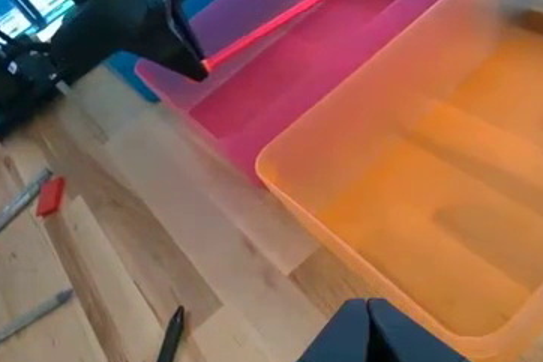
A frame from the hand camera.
The lateral offset of the orange bin at column 540, row 159 from the gripper fingertips is thirteen centimetres right.
From where the picture was taken, the orange bin at column 540, row 159 is about thirty-two centimetres away.
